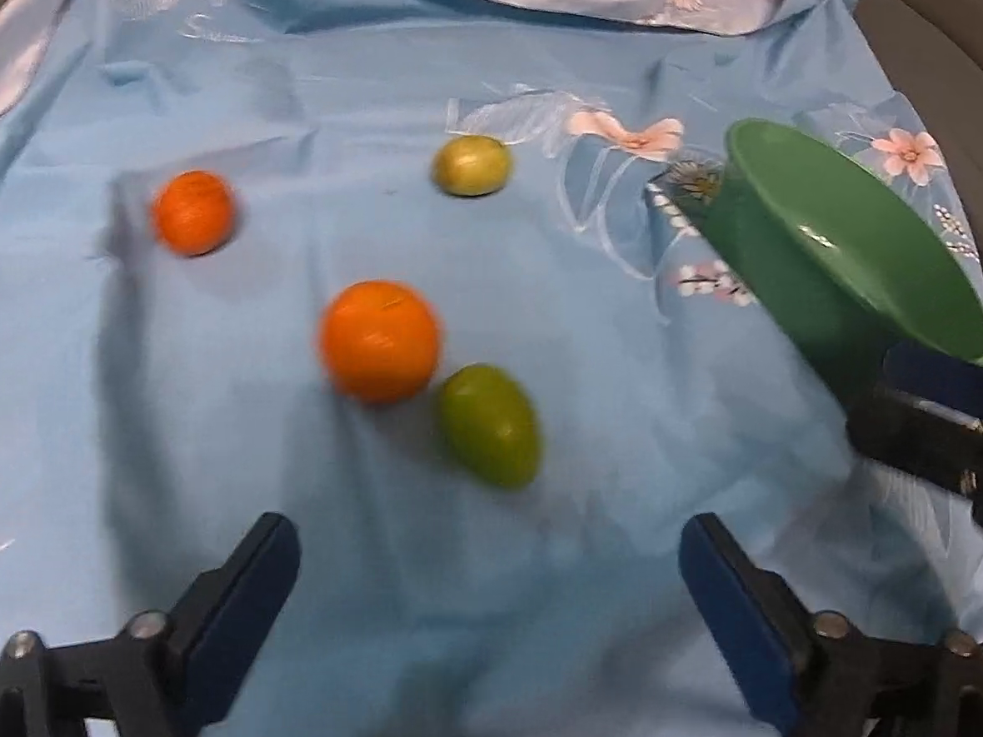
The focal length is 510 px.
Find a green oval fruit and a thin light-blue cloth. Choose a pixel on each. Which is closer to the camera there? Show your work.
Green oval fruit: at (489, 437), depth ≈ 16.7 cm
Thin light-blue cloth: at (346, 86), depth ≈ 31.3 cm
Depths: 16.7 < 31.3
Closer to the camera: green oval fruit
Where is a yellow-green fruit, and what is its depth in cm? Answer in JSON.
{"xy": [472, 166], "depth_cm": 25.9}
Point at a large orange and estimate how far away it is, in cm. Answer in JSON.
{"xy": [379, 352], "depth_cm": 16.9}
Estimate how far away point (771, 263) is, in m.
0.212
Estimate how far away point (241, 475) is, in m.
0.165
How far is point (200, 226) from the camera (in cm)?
20.1
